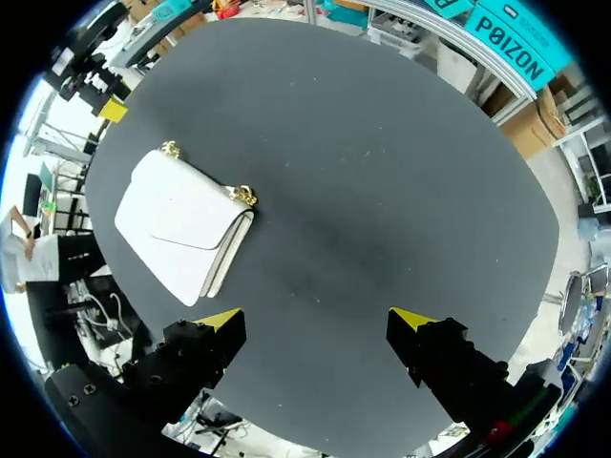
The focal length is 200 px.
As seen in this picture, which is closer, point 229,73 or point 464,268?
point 464,268

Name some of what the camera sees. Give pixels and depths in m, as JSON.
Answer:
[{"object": "bag", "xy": [186, 224], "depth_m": 0.188}]

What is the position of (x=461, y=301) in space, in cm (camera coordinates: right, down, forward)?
(19.9, 8.8, 21.2)

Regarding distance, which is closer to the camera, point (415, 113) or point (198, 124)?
point (415, 113)

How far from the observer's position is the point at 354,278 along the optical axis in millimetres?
227

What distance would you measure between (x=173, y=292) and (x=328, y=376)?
0.737 feet

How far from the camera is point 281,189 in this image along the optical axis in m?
0.24

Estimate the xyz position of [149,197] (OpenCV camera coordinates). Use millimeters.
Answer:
(-213, -51, 191)

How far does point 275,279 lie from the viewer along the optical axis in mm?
235

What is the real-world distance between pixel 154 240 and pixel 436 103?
17.63 inches

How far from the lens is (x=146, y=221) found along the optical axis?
7.53 inches

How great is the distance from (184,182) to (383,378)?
35.7 centimetres

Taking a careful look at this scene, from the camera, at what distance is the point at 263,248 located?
0.24 meters

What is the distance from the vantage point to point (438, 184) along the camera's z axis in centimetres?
22.1

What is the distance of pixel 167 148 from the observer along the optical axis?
0.716ft

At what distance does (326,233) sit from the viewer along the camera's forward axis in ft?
0.76

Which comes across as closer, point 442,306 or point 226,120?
point 442,306
